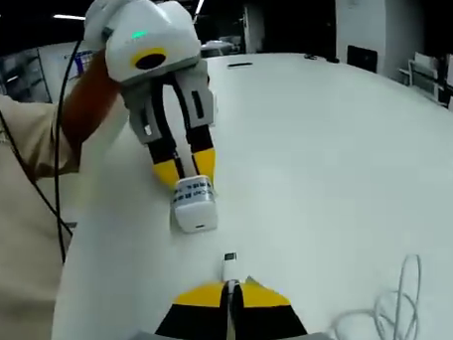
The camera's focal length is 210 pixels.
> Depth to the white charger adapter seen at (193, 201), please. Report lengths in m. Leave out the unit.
0.167
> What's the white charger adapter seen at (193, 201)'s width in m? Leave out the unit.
0.034
